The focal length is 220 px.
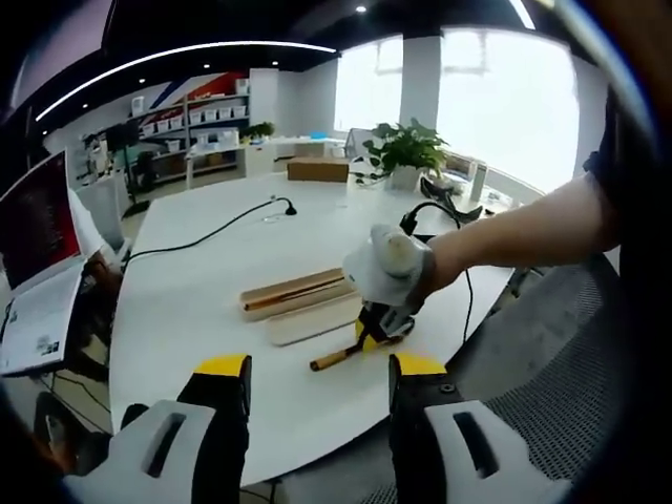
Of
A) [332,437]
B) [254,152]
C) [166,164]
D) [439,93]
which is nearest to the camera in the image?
[332,437]

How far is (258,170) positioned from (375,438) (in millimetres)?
3170

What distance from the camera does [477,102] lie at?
157.0 cm

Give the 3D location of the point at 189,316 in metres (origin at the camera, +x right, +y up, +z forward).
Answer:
(-0.252, -0.112, 0.335)

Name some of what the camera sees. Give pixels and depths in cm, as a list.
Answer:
- spoon (334, 357): 29.4 cm

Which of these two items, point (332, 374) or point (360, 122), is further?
point (360, 122)

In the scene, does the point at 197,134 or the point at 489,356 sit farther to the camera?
the point at 197,134

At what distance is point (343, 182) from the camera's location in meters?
1.05

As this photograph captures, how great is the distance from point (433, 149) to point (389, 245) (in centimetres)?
95.3

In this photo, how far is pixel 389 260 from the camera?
0.574 feet

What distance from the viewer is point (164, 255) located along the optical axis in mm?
480

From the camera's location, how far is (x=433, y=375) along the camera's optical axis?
0.08 meters

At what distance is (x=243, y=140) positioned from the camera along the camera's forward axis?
2886mm

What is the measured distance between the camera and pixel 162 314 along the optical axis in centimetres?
32.5

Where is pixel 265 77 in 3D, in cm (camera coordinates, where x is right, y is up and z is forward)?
(-158.9, 445.1, 408.1)

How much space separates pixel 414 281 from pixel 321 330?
0.639 ft

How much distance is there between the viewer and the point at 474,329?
335 mm

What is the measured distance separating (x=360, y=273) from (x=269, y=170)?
10.122 feet
